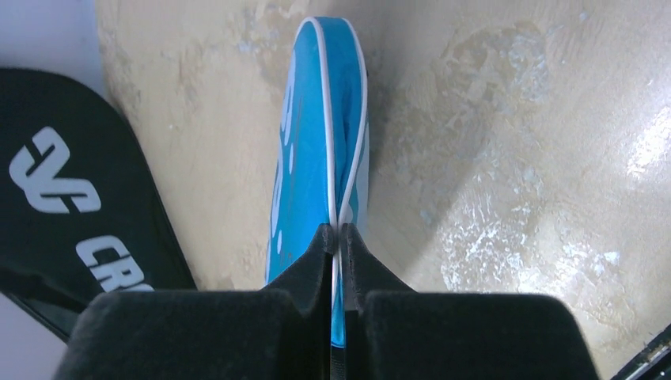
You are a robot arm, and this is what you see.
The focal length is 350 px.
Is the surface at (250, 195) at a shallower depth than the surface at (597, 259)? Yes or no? No
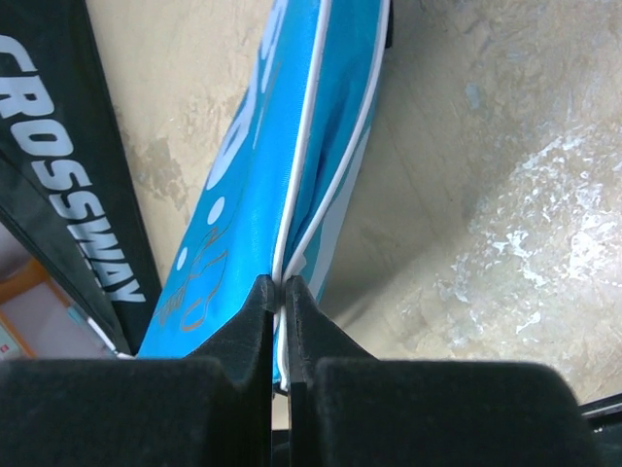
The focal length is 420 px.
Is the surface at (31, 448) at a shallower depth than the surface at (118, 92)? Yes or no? Yes
